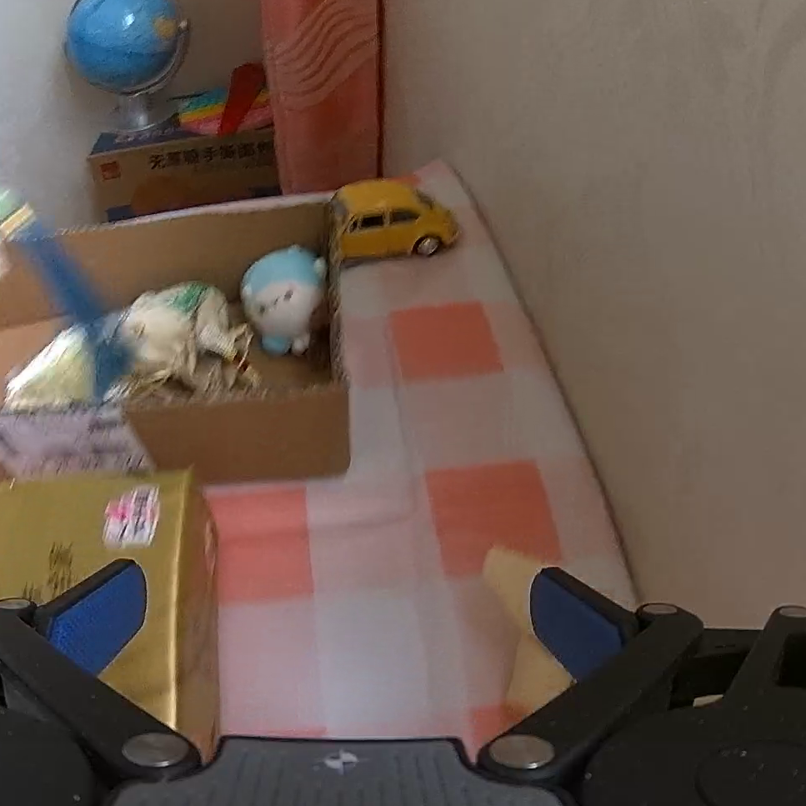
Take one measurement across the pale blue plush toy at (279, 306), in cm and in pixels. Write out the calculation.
Physical size: about 5.6 cm
Edge pixels: (275, 355), (286, 248)
Size in pixels = sqrt((286 - 275)^2 + (355 - 248)^2) = 108 px
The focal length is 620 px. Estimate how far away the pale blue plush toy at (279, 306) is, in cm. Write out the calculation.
Distance from the camera = focal length * physical size / size in pixels = 620 * 5.6 / 108 = 32.1 cm
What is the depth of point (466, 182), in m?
0.455
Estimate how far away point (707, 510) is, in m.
0.196
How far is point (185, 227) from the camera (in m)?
0.322
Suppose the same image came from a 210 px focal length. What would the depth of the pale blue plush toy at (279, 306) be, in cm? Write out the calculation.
Distance from the camera = focal length * physical size / size in pixels = 210 * 5.6 / 108 = 10.9 cm
